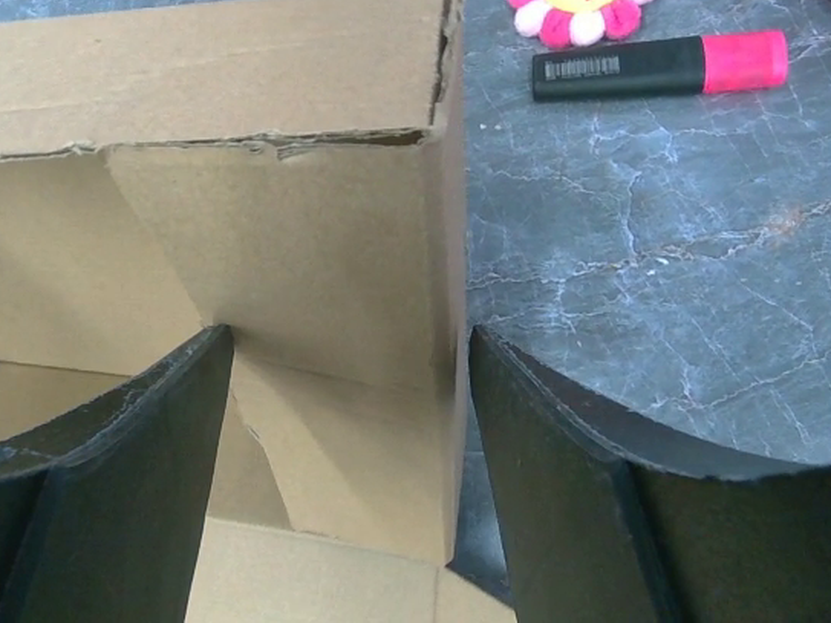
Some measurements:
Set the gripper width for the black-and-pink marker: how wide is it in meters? ~0.024 meters.
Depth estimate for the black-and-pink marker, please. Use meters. ~0.256 meters.
